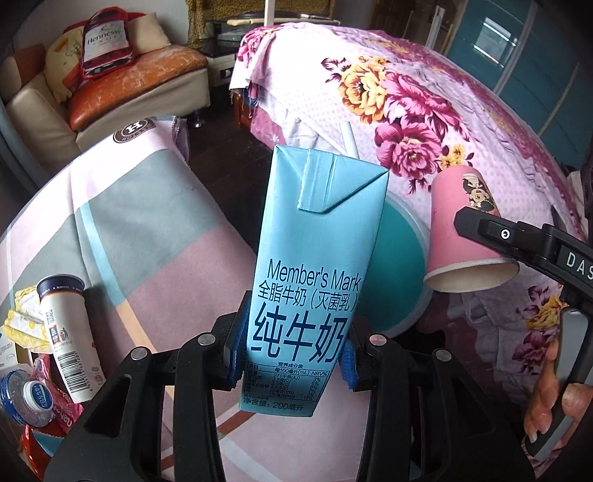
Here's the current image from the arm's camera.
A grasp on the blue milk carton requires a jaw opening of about 3.9 cm.
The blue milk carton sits 7.7 cm from the camera.
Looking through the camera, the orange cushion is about 57.9 cm away.
